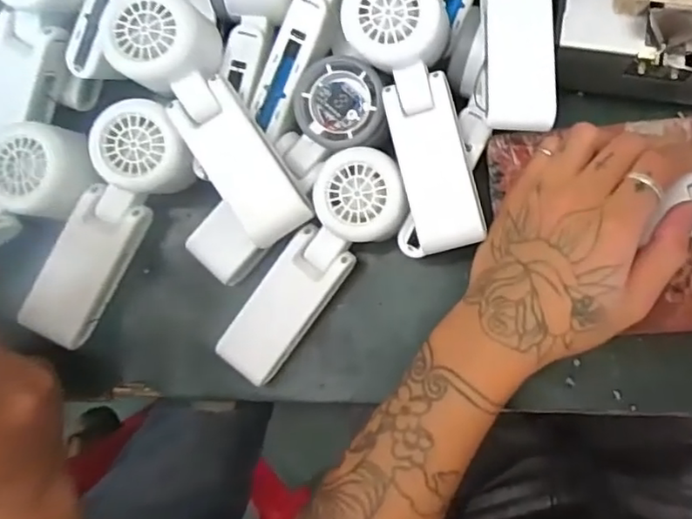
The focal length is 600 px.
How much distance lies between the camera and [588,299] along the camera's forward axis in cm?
29.1

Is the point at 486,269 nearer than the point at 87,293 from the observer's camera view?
Yes

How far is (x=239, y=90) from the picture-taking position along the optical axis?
39.3cm

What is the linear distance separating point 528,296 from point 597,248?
44 mm

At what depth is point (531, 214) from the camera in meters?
0.31

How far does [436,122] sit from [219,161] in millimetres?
130

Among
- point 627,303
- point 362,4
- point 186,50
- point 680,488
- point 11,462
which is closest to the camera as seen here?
point 627,303

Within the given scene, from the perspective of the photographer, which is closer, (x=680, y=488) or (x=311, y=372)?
(x=311, y=372)

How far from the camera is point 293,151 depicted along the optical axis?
39.8 centimetres

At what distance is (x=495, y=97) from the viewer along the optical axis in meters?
0.32

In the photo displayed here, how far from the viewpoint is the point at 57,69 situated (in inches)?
16.67

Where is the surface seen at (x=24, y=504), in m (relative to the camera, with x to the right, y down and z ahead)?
(-0.190, 0.146, 0.425)

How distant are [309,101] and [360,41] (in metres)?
0.06

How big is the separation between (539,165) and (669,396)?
0.589 ft

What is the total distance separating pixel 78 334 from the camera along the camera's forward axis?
42.8 cm

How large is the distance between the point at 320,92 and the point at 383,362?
0.18m

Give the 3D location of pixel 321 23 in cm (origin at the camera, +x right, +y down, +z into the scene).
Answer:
(-1.4, -14.8, 36.9)

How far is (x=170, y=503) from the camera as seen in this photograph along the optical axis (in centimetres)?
64.0

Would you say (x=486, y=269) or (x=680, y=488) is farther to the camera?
(x=680, y=488)

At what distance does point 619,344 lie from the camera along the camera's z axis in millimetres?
376

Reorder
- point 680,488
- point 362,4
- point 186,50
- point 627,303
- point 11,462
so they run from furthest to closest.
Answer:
1. point 680,488
2. point 11,462
3. point 186,50
4. point 362,4
5. point 627,303

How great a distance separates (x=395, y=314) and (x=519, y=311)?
119 millimetres

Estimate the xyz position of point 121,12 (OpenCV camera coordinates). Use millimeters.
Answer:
(-129, -146, 365)
